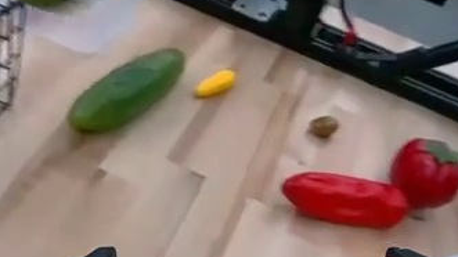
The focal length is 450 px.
Before the grasp: does the red pepper at column 345, row 199 fit within a 0.064 meters grip aperture?
yes
Before the grasp: does the tomato at column 428, row 167 fit within a 0.1 meters grip aperture?
yes
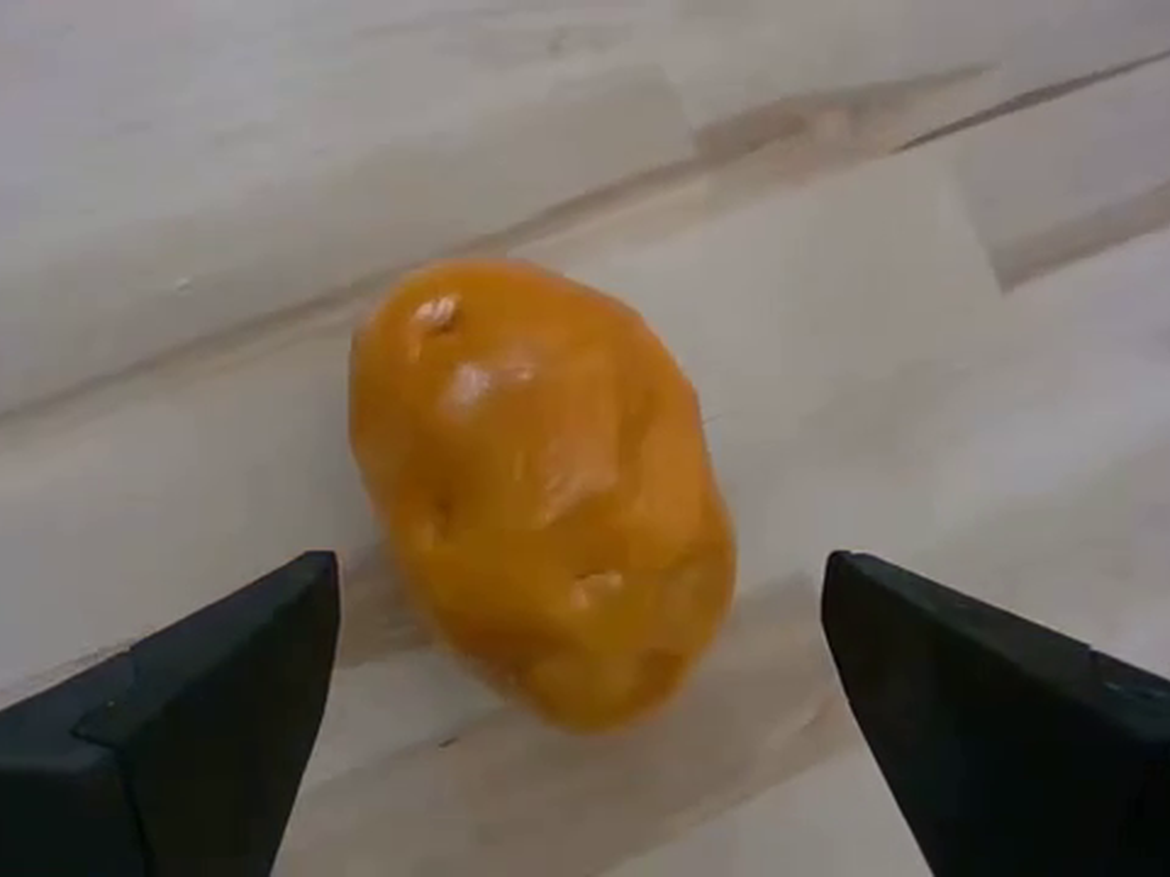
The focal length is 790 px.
Before the grasp: does the yellow-orange fruit at column 525, row 425 fit within a 0.04 meters grip aperture?
no
